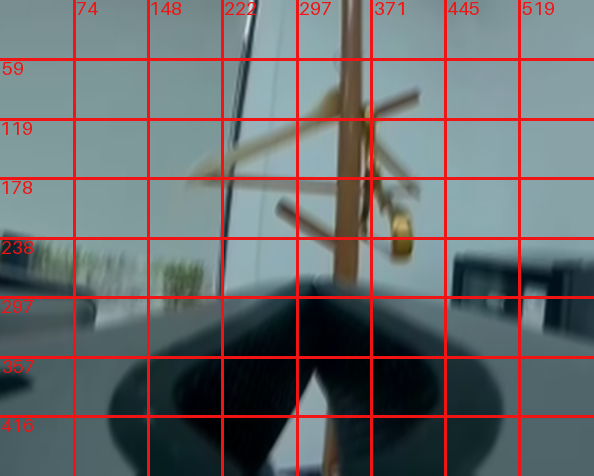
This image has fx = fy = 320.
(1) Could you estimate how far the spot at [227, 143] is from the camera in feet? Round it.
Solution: 4 ft
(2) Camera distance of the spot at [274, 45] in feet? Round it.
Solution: 4 ft
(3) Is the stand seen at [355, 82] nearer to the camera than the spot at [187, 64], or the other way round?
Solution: the stand seen at [355, 82]
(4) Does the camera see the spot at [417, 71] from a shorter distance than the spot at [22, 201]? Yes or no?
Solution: no
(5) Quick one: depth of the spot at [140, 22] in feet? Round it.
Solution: 4 ft
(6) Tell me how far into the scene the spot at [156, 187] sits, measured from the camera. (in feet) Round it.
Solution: 4 ft
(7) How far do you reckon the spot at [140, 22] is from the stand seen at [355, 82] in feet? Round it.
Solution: 4 ft
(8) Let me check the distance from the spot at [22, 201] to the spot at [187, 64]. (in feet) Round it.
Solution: 3 ft
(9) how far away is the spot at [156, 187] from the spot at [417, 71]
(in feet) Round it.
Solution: 4 ft
